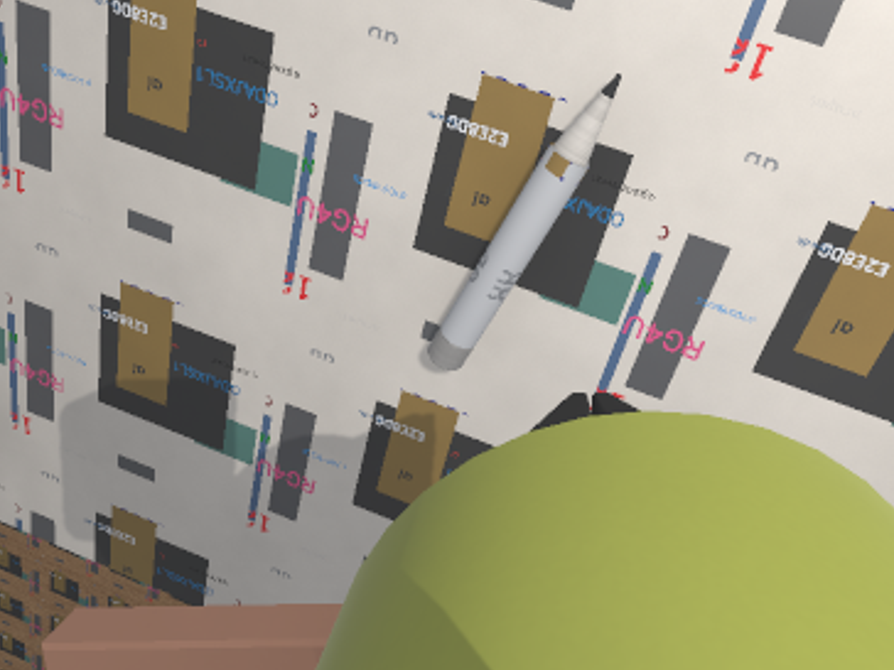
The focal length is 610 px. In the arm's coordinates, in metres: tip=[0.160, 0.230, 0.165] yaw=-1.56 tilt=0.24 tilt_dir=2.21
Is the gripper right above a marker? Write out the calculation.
Marker: pixel (521, 234)
Where the gripper would land: (624, 242)
Error right in the image ≈ -0.039 m
Error up in the image ≈ 0.007 m
Image right, in the arm's axes = (cos(yaw), sin(yaw)) = (cos(-1.56), sin(-1.56)) = (0.011, -1.000)
Image up, in the arm's axes = (-sin(yaw), cos(yaw)) = (1.000, 0.011)
Move = error right * image right + error up * image up = -0.039 * (0.011, -1.000) + 0.007 * (1.000, 0.011) = (0.007, 0.039) m
New position = tip + move = (0.160, 0.230) + (0.007, 0.039) = (0.167, 0.269) m
Distance to move = sqrt(0.007^2 + 0.039^2) = 0.040 m
Lined up (within 0.02 m)? 0.040 >= 0.02, so no
